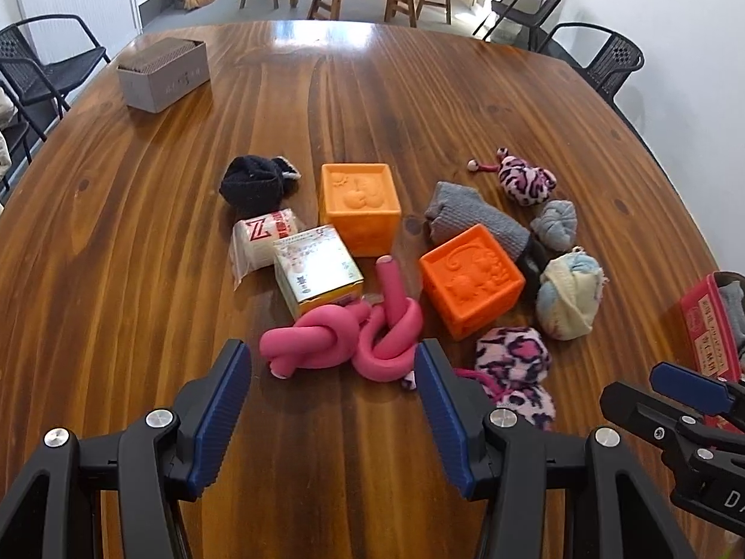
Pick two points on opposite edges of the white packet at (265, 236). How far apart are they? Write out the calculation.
Real size ≈ 5.9 cm
Endpoints: (229, 258), (296, 219)
Size in pixels = sqrt((296 - 229)^2 + (258 - 219)^2) = 78 px
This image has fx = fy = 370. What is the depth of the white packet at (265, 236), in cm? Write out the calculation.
Depth = focal length * real size / size in pixels = 370 * 5.9 / 78 = 28.0 cm
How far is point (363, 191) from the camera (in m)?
0.27
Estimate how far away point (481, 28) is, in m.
2.69
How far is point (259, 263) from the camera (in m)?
0.27
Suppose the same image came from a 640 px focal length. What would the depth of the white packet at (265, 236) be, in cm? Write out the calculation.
Depth = focal length * real size / size in pixels = 640 * 5.9 / 78 = 48.4 cm
